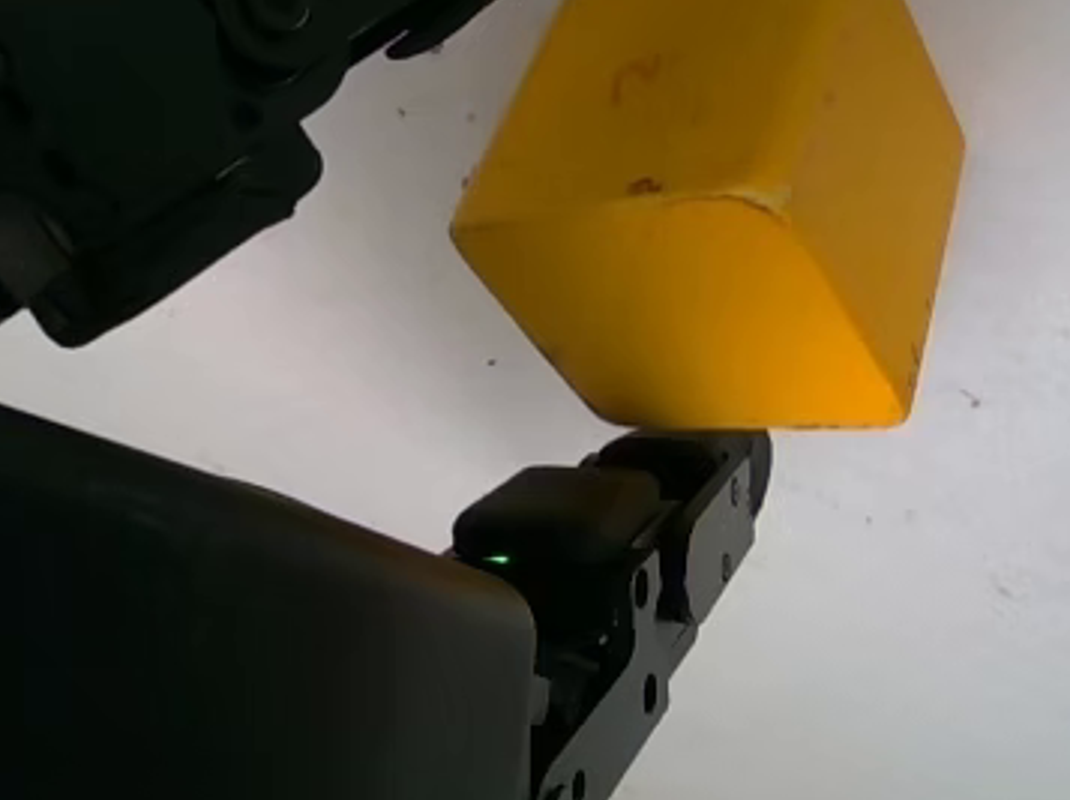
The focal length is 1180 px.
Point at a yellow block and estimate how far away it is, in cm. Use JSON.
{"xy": [723, 175], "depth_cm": 12.8}
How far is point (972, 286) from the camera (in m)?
0.199
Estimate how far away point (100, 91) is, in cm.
8.5
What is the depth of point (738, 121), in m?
0.133
